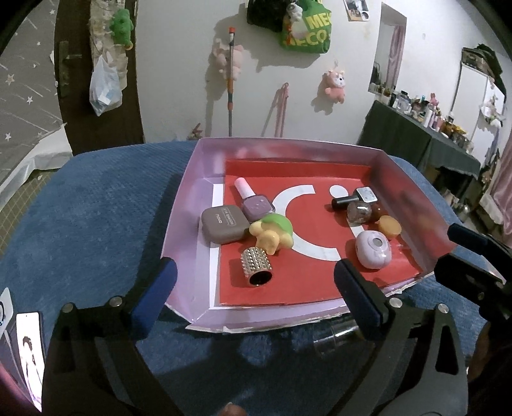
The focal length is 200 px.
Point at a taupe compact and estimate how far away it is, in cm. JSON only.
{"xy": [224, 224], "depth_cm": 21.1}
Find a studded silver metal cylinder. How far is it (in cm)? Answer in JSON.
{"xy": [256, 266], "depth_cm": 16.7}
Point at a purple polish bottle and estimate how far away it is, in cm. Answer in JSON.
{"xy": [255, 207], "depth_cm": 23.4}
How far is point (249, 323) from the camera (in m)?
0.147
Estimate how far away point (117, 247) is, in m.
0.193
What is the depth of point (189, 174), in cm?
21.0
